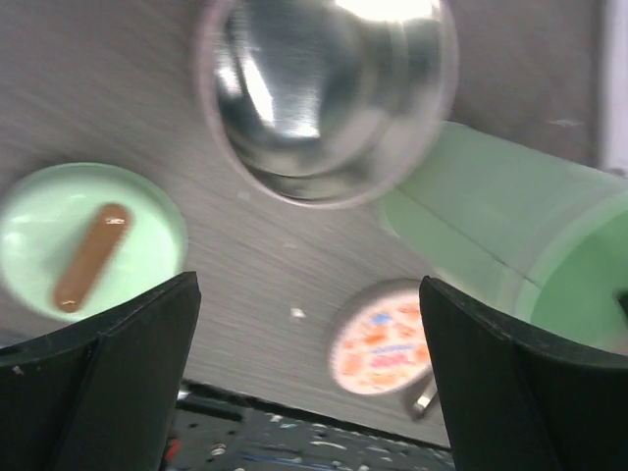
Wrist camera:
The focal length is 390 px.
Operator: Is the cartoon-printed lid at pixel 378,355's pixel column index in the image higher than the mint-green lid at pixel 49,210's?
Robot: yes
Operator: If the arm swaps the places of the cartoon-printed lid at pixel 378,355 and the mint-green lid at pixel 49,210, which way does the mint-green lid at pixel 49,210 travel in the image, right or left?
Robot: right
